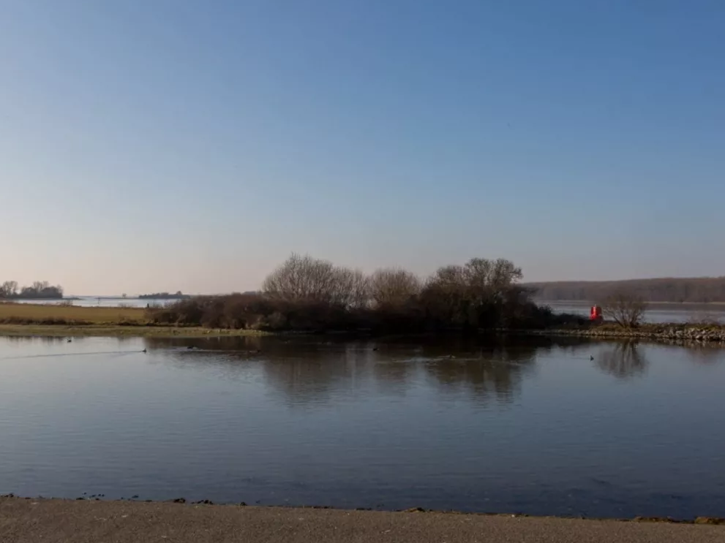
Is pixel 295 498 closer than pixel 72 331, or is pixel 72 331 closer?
pixel 295 498

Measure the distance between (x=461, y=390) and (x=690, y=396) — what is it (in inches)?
275

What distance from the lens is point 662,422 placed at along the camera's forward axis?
17556 mm

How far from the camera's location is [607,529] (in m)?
8.21

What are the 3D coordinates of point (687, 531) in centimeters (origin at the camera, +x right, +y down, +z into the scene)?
(365, 294, 820)

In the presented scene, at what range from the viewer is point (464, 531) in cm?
791

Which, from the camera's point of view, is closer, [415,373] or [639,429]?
[639,429]

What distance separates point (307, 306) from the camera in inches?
2350

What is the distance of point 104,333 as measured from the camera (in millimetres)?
51160

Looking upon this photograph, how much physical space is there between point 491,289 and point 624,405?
44.1 m

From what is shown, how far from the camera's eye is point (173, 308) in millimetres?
64687

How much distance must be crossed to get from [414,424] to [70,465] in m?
7.69

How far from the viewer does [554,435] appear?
51.2 ft

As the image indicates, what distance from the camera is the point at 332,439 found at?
49.3 ft

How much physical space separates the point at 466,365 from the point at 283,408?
13616 mm

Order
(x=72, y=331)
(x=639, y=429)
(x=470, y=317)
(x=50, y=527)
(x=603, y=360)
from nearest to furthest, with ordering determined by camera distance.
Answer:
(x=50, y=527)
(x=639, y=429)
(x=603, y=360)
(x=72, y=331)
(x=470, y=317)

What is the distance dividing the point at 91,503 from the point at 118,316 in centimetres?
5985

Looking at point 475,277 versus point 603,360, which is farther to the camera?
point 475,277

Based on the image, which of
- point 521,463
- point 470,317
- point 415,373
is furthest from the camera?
point 470,317

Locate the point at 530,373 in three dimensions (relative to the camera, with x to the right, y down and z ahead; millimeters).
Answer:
(6607, 4088, 28584)

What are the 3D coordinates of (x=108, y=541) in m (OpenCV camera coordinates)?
(-2.69, 2.87, 7.43)

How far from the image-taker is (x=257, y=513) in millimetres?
8701

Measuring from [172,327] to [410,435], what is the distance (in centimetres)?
4563
